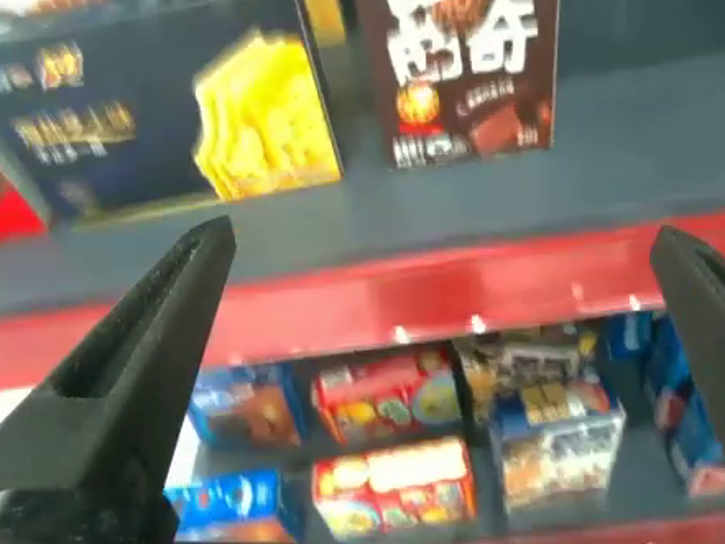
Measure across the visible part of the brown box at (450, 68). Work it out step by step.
Real size ≈ 8.7 cm
Endpoints: (372, 68), (554, 68)
Size in the image = 554 - 372 = 182 px
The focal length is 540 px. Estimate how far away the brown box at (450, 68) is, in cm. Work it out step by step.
Depth = focal length · real size / size in the image = 540 · 8.7 / 182 = 25.8 cm
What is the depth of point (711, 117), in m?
0.288
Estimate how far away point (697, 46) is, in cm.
34.0
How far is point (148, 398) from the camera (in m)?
0.085
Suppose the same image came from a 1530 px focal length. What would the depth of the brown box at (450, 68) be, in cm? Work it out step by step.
Depth = focal length · real size / size in the image = 1530 · 8.7 / 182 = 73.1 cm
